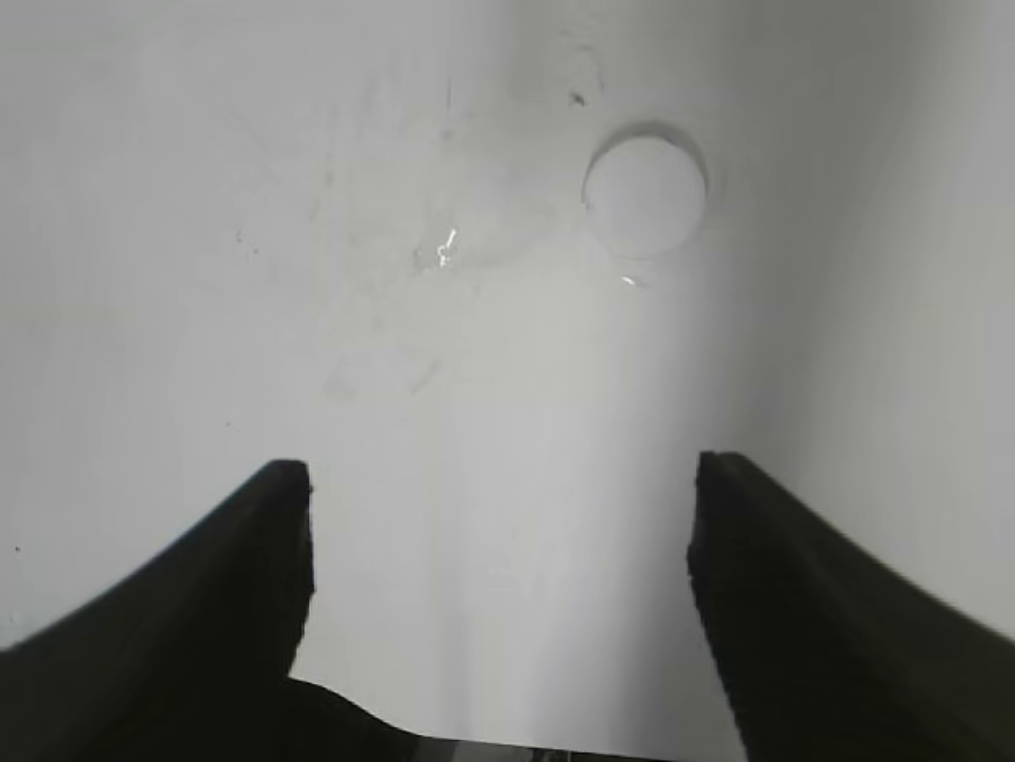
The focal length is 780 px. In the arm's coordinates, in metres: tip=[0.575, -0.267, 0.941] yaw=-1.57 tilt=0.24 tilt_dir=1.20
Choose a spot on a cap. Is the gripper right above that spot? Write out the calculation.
Cap: at (646, 199)
Going straight down, the gripper lands at: (598, 277)
Offset right in the image ~ 0.015 m
Offset up in the image ~ 0.028 m
Image right, in the arm's axes = (cos(yaw), sin(yaw)) = (cos(-1.57), sin(-1.57)) = (0.001, -1.000)
Image up, in the arm's axes = (-sin(yaw), cos(yaw)) = (1.000, 0.001)
Move = offset right * image right + offset up * image up = 0.015 * (0.001, -1.000) + 0.028 * (1.000, 0.001) = (0.028, -0.015) m
Target = tip + move = (0.575, -0.267) + (0.028, -0.015) = (0.603, -0.282) m
Length of the move = sqrt(0.028**2 + (-0.015)**2) = 0.032 m
Lined up (within 0.02 m)? 0.032 >= 0.02, so no
